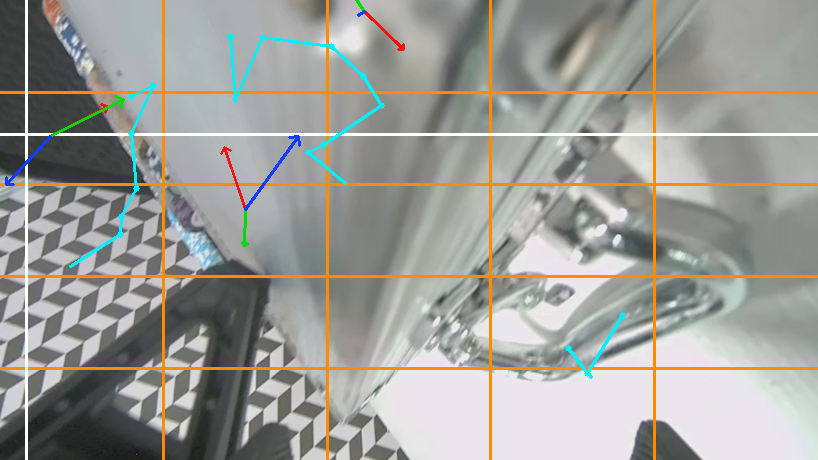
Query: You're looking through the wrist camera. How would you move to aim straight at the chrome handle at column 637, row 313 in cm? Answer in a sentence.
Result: Move the gripper 5.0 centimetres right and 0.4 centimetres up.
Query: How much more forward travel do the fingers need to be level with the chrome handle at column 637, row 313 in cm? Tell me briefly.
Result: 2.7 centimetres ahead.
